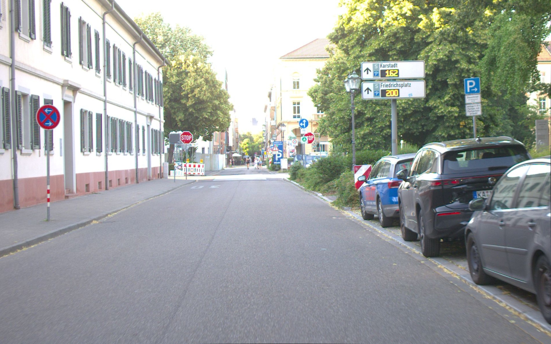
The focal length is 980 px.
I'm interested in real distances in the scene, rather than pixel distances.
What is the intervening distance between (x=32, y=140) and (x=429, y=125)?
3335 cm

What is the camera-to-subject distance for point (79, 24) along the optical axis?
1400 inches

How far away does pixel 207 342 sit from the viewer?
25.8 feet

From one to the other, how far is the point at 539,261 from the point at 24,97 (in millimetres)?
20385

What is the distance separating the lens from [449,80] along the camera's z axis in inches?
2269

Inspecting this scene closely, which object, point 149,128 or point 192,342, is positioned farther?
point 149,128

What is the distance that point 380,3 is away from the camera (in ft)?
193

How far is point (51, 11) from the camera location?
101 feet

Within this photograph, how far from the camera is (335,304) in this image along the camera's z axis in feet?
32.7

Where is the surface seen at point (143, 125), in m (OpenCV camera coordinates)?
(-7.20, -2.39, 54.45)

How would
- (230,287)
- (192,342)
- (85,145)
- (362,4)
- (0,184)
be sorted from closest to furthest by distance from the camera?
(192,342) < (230,287) < (0,184) < (85,145) < (362,4)

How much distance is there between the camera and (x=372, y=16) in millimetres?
58935

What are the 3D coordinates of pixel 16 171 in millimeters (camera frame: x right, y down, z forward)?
(-6864, 91, 26238)

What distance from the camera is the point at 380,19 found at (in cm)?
5884

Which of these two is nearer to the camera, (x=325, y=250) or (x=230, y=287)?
(x=230, y=287)

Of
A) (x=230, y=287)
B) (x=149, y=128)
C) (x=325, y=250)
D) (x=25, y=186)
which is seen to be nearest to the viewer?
(x=230, y=287)

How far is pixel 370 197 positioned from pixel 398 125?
35.6 m

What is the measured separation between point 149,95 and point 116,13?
13.2m

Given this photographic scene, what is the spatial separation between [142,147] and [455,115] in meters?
18.0

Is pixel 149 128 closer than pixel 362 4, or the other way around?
pixel 149 128

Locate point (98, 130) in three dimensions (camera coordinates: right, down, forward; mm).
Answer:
(-7006, -1524, 39324)

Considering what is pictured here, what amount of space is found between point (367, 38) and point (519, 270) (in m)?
51.7

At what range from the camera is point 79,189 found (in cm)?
3583
